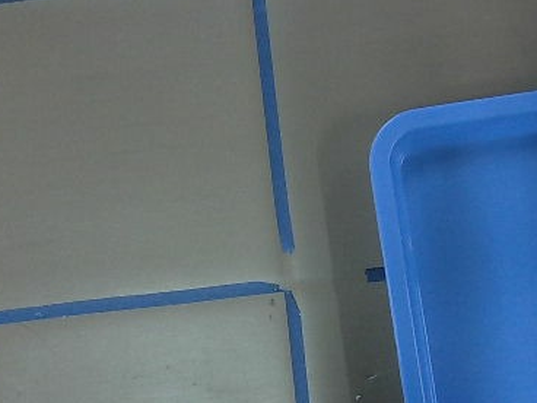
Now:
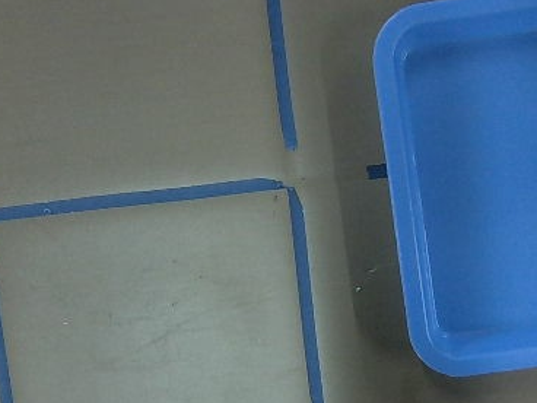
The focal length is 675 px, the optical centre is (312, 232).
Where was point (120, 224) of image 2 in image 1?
[112, 328]
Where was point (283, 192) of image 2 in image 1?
[280, 295]
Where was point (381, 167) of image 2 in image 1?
[380, 270]
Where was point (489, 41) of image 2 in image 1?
[487, 144]
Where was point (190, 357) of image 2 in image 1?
out of view
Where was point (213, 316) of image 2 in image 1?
out of view
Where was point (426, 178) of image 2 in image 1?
[427, 282]
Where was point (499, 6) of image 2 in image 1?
[495, 111]
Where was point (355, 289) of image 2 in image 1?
[355, 398]
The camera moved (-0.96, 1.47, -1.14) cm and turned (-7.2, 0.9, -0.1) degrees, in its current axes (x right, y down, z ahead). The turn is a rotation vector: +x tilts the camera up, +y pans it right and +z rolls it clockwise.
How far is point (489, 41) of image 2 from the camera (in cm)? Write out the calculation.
In image 1: (487, 144)
Lens distortion: small
Without the rotation = (487, 144) rotated by (7.2, -0.9, 0.1) degrees = (480, 57)
Disparity in y = 57 - 41 = 16 px
Pixels from centre = 57 - 232 = -175 px
Depth = (focal length * move down - pixels from centre * move ahead) / disparity = (675 * 1.47 - (-175) * (-1.14)) / 16 = (992.25 - 199.5) / 16 = 792.75 / 16 = 49.5 cm
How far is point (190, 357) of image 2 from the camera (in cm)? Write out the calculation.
In image 1: out of view, so can't triangulate
Estimated depth ~ 52.4 cm
